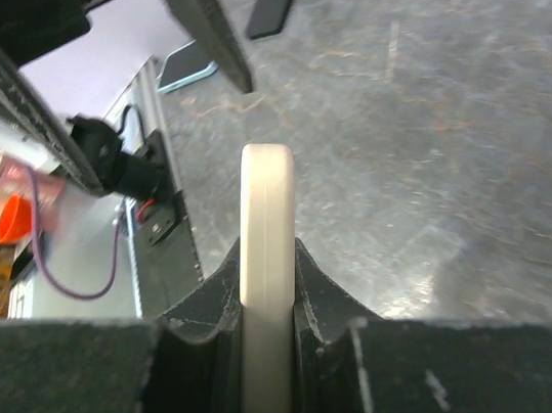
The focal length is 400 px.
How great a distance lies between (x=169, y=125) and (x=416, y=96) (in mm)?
413

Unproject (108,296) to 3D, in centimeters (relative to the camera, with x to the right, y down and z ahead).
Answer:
(-25.1, 13.5, 60.1)

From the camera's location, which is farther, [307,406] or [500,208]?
[500,208]

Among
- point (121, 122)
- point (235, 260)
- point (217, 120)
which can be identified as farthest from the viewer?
point (121, 122)

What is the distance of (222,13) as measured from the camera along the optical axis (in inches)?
5.70

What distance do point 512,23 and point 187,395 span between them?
1.187 ft

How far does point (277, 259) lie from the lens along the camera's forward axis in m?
0.09

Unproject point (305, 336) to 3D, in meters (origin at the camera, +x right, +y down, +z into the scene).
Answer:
(0.005, 0.022, 0.067)

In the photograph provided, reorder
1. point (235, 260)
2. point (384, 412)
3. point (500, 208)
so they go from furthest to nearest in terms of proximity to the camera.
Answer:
point (500, 208) → point (235, 260) → point (384, 412)

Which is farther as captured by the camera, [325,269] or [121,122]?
[121,122]

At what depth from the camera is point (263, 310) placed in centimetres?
8.4

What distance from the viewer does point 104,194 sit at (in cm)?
52.7

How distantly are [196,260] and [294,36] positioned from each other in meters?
0.30

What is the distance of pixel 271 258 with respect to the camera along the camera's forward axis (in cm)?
8.5

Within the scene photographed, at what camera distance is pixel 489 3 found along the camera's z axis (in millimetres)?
322

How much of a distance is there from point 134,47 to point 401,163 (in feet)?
2.03

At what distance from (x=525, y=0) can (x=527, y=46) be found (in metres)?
0.04

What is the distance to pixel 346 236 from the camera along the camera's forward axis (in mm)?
352

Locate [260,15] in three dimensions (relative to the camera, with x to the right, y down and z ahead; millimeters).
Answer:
(-21, -261, 536)

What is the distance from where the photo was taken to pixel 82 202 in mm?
777

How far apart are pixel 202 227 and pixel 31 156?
216 millimetres

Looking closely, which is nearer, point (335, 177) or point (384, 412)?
point (384, 412)

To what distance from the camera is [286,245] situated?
3.36 inches
